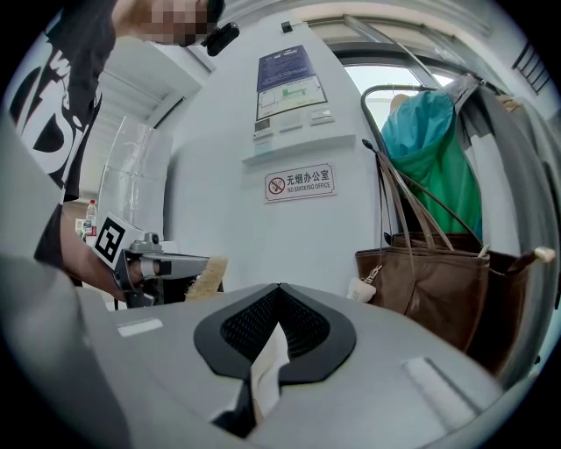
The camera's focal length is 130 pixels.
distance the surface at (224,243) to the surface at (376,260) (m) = 0.546
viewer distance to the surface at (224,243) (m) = 0.536
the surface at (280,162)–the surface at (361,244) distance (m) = 0.397
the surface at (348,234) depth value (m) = 0.376
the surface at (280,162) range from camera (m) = 0.474
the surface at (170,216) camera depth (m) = 0.700
